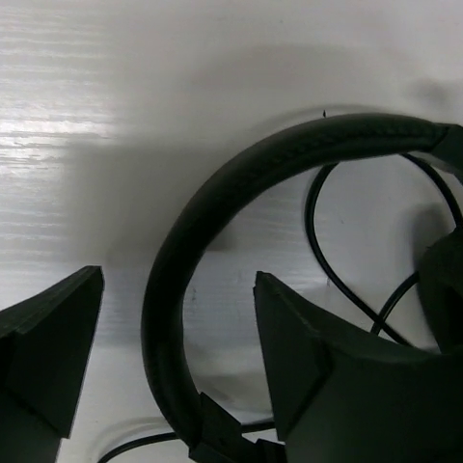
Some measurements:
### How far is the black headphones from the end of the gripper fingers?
4.4 inches

